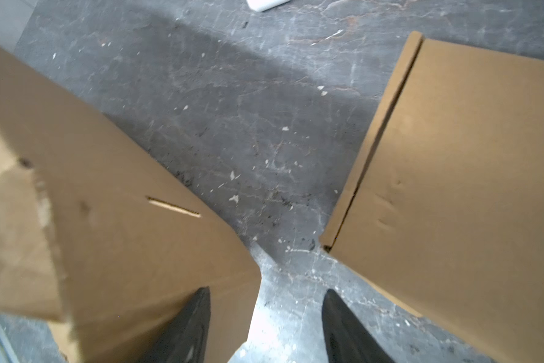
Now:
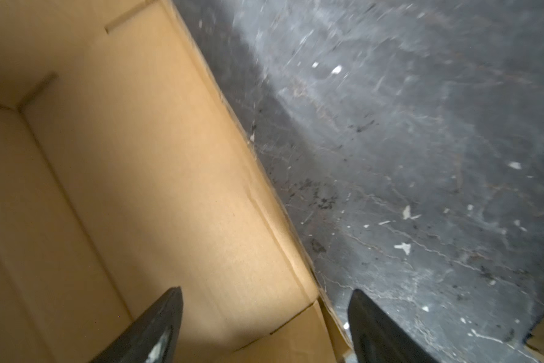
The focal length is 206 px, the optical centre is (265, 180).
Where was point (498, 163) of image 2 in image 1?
[275, 130]
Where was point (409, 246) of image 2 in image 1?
[237, 197]
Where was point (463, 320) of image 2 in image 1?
[279, 240]
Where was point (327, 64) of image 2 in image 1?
[181, 106]
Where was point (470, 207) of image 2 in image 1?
[266, 161]
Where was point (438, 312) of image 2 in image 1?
[263, 239]
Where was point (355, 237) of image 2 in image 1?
[207, 198]
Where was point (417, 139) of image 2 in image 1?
[230, 130]
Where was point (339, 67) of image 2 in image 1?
[186, 105]
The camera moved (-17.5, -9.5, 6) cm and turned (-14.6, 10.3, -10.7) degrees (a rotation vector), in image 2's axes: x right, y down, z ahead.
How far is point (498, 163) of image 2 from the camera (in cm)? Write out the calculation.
In image 1: (275, 130)
Lens distortion: small
With the camera's turn undone = (275, 130) rotated by (14.6, -10.3, 10.7) degrees = (252, 69)
Parallax in x = 252 − 498 = -246 px
Pixels from centre = 252 − 265 = -13 px
Depth = (focal length × move right − pixels from centre × move ahead) ÷ parallax = (206 × (-17.5) − (-13) × 6) ÷ (-246) = (-3605 − (-78)) ÷ (-246) = -3527 ÷ (-246) = 14.3 cm
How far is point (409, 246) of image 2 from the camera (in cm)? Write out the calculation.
In image 1: (237, 197)
Lens distortion: small
With the camera's turn undone = (237, 197) rotated by (14.6, -10.3, 10.7) degrees = (199, 134)
Parallax in x = 199 − 409 = -210 px
Pixels from centre = 199 − 265 = -66 px
Depth = (focal length × move right − pixels from centre × move ahead) ÷ parallax = (206 × (-17.5) − (-66) × 6) ÷ (-210) = (-3605 − (-396)) ÷ (-210) = -3209 ÷ (-210) = 15.3 cm
